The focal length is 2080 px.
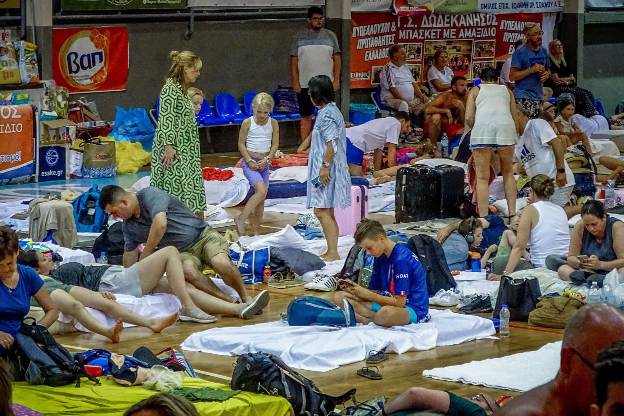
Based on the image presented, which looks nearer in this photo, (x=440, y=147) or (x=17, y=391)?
(x=17, y=391)

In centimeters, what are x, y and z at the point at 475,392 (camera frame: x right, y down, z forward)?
(91, 102, 1161)

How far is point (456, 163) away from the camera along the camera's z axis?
25522 millimetres

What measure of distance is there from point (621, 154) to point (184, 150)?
16.1 metres

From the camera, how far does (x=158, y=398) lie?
5378 millimetres

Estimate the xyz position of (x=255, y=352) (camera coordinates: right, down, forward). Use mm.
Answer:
(-324, 827, 11934)

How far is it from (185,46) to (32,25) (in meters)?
4.80

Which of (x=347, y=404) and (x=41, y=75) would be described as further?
(x=41, y=75)

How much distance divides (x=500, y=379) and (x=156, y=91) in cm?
1972

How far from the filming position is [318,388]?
11849mm

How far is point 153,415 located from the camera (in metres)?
5.29

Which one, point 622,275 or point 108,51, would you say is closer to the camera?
point 622,275

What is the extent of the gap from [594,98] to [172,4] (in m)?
13.6

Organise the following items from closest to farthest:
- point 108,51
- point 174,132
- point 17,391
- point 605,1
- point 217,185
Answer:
1. point 17,391
2. point 174,132
3. point 217,185
4. point 108,51
5. point 605,1

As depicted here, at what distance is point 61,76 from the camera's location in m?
28.6

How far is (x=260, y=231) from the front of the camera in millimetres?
20701

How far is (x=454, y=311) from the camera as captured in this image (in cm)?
1553

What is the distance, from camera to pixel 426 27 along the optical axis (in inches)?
1469

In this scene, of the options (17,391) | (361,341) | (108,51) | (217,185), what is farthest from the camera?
(108,51)

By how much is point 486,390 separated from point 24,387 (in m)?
2.57

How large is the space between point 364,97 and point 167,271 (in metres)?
21.4

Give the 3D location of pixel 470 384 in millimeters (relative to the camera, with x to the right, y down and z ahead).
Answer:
(906, 1009, 11892)

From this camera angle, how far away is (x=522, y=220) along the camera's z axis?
16386 millimetres
